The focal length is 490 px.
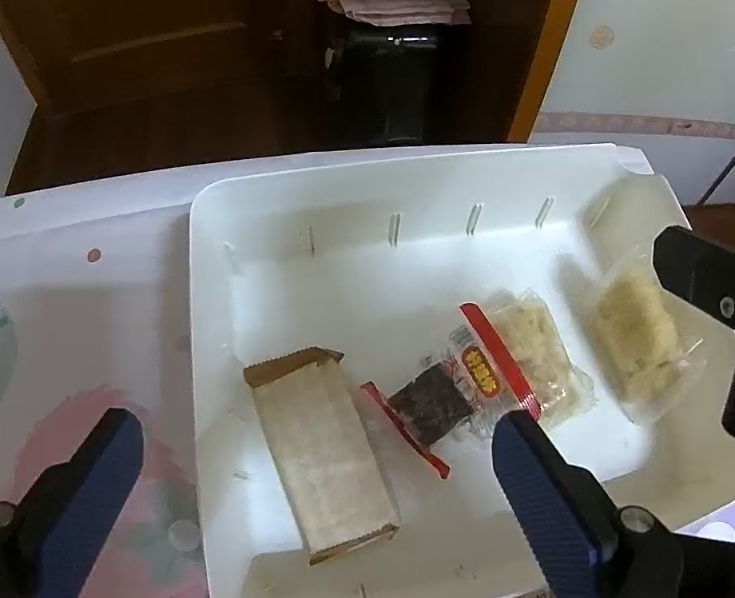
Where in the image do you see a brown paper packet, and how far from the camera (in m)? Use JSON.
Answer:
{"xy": [323, 462], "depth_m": 0.276}

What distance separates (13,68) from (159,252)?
51.12 inches

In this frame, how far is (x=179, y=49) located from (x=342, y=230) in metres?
1.220

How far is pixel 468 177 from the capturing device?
1.007 ft

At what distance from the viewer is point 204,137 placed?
124.6cm

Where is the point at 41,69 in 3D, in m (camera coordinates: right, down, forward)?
(-0.971, -0.700, 1.129)

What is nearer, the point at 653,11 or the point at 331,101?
the point at 653,11

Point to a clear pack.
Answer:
(535, 358)

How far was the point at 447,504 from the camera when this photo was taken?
275mm

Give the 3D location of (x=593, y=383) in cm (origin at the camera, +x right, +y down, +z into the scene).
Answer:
(15.7, 5.8, 31.1)

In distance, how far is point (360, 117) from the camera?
43.37 inches

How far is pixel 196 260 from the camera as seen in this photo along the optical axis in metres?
0.252

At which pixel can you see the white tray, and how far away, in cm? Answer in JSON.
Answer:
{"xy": [228, 221], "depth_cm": 29.2}

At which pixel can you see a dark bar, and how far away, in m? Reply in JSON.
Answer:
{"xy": [427, 401], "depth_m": 0.284}

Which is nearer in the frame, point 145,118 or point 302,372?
point 302,372

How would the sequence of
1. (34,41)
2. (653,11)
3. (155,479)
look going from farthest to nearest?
(34,41) → (653,11) → (155,479)

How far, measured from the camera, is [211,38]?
120.6cm

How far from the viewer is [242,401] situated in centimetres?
29.2

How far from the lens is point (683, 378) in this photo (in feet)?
0.907

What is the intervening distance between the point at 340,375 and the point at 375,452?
52 mm

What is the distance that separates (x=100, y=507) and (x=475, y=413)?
23.0 cm
